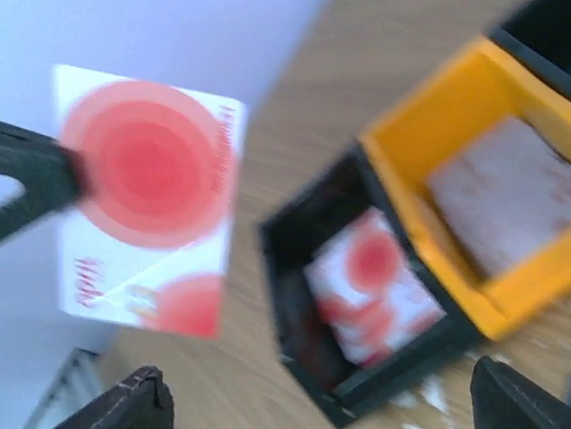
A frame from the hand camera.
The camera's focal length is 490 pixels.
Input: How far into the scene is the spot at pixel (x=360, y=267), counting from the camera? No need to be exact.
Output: I'd estimate 40 cm.
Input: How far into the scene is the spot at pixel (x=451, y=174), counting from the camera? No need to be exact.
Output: I'd estimate 38 cm.
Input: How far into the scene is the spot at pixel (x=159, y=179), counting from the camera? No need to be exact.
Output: I'd estimate 16 cm.
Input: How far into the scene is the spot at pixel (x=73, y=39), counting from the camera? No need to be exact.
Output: I'd estimate 65 cm.
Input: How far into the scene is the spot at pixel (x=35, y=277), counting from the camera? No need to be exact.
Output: I'd estimate 68 cm.
